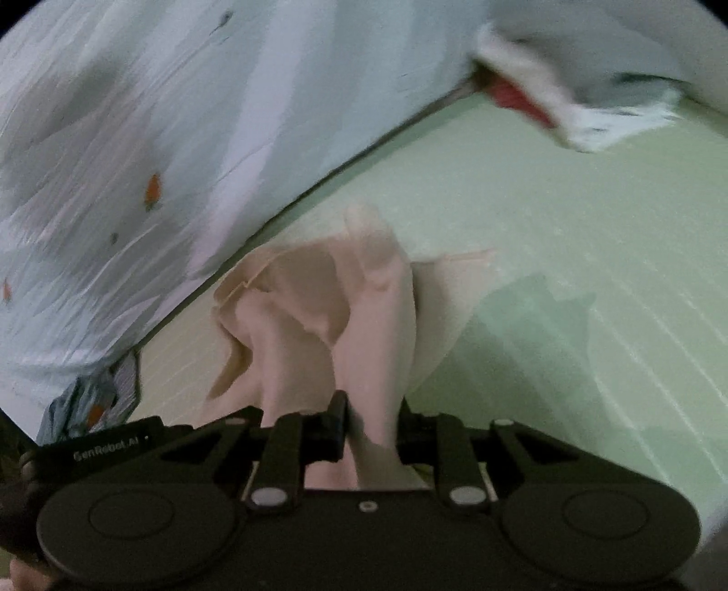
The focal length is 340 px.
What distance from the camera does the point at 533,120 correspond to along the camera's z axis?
40.8 centimetres

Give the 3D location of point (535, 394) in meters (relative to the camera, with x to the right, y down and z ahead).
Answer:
(0.119, 0.059, 0.221)

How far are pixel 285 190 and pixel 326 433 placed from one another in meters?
0.512

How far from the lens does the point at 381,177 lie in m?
0.498

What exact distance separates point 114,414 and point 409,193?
653 mm

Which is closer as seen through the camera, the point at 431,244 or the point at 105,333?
the point at 431,244

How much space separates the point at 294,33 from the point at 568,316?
491 mm

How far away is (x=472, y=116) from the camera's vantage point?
1.599ft

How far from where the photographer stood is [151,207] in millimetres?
458

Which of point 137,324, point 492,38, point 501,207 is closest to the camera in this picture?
point 501,207

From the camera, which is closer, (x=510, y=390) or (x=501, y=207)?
(x=510, y=390)

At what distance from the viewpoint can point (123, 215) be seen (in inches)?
17.48

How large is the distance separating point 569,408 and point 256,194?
0.519 meters

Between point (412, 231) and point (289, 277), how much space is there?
0.249 m

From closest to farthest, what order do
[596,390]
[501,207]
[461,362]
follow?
[596,390], [461,362], [501,207]

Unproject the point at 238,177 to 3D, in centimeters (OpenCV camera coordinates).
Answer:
(-21.3, -21.7, 47.9)

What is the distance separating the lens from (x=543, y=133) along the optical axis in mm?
379

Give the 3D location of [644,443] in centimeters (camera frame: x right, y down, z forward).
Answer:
(18.3, 8.8, 15.9)

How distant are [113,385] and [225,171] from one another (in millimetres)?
520

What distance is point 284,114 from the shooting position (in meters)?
0.431

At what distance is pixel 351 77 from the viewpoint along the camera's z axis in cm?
41.9

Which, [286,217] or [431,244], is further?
[286,217]

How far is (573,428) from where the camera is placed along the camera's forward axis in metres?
0.193
